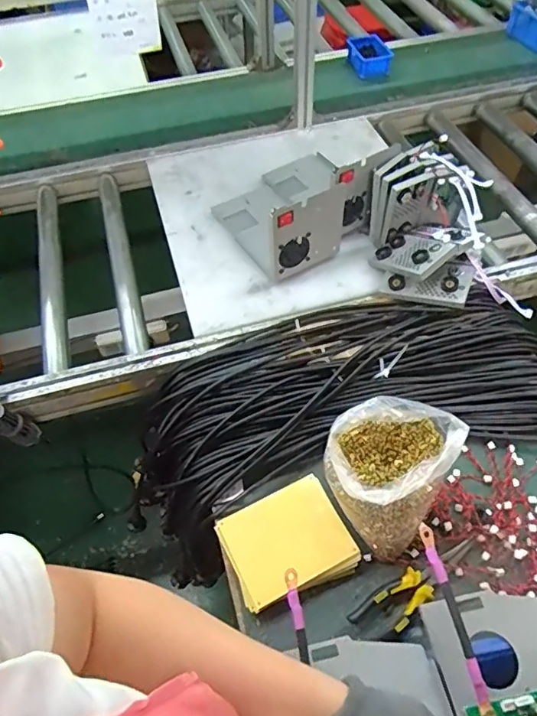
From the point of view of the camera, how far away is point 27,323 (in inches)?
49.12

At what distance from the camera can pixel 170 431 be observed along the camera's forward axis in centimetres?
81.9

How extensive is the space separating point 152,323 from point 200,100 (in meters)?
0.631

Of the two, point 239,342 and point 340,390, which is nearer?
point 340,390

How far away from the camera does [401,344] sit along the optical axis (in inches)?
33.41

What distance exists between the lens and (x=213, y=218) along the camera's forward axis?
3.639 feet

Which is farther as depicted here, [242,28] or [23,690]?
[242,28]

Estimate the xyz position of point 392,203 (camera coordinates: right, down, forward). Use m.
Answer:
(0.233, -0.290, 0.953)

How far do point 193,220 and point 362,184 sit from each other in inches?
14.50

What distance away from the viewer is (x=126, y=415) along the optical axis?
1572 mm

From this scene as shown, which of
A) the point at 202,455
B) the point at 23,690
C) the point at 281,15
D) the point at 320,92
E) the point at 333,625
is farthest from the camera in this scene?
the point at 281,15

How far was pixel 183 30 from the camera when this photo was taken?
6.087 ft

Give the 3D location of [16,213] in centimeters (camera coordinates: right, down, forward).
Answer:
(-61.6, -35.2, 124.2)

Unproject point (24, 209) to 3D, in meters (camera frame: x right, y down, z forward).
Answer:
(-0.590, -0.360, 1.231)

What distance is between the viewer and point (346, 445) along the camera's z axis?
689 mm

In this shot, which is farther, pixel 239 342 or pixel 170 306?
pixel 170 306

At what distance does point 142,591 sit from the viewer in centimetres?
39.9

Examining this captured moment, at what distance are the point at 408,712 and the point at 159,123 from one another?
133.4cm

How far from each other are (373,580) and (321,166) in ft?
3.016

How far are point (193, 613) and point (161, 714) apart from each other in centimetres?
14.1

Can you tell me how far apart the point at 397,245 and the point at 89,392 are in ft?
2.089

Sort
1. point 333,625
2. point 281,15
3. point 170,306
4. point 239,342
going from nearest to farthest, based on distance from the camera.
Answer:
point 333,625
point 239,342
point 170,306
point 281,15

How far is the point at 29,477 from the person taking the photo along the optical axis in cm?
156.5
